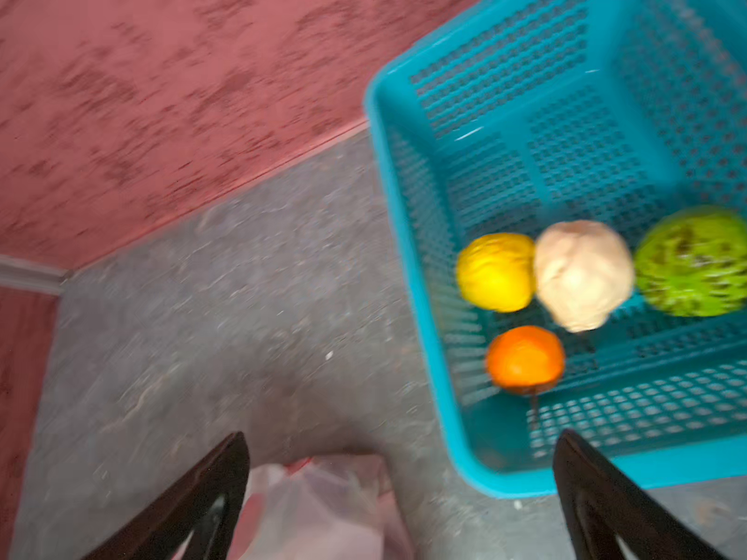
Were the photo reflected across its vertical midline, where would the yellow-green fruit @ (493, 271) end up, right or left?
left

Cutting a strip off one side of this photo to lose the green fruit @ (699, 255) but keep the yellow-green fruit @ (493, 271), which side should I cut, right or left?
right

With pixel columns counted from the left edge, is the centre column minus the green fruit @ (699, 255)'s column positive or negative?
negative

